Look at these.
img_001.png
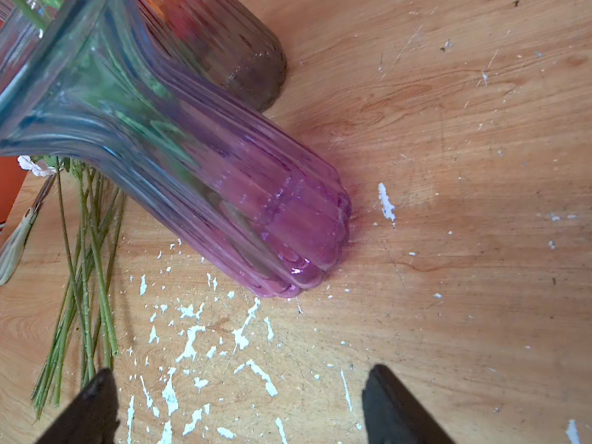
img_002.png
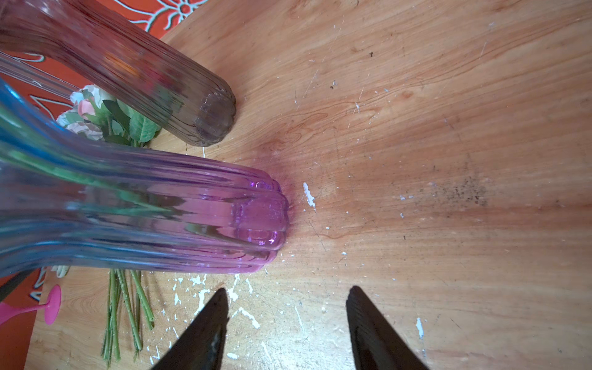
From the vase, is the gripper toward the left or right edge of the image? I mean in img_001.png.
right
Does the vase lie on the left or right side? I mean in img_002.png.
left
